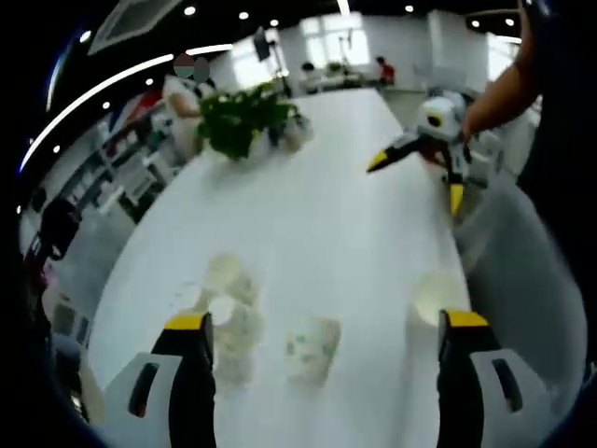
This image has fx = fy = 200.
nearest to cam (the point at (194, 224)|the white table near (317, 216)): the white table near (317, 216)
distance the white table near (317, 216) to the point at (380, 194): 157 mm
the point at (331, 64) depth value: 2895 mm
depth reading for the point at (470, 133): 270 mm
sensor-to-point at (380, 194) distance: 451 mm
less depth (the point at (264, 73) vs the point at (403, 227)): the point at (403, 227)
